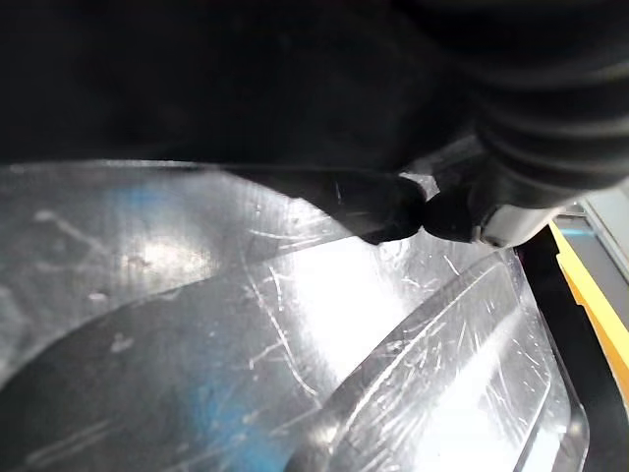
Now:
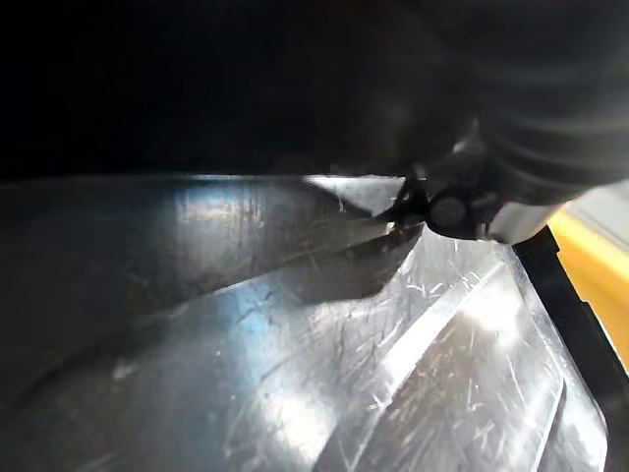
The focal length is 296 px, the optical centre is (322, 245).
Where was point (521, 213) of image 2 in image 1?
on the gripper
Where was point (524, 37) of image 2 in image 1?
on the gripper
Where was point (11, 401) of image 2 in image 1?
out of view
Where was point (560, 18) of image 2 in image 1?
on the gripper
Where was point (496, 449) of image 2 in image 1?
out of view
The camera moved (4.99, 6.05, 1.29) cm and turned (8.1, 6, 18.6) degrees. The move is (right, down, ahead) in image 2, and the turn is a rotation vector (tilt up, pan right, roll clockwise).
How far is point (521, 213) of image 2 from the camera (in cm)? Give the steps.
In image 1: it moves with the camera, so can't triangulate
Depth by eye ≈ 7.0 cm
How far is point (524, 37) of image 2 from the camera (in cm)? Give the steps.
In image 1: it moves with the camera, so can't triangulate
Depth by eye ≈ 3.5 cm
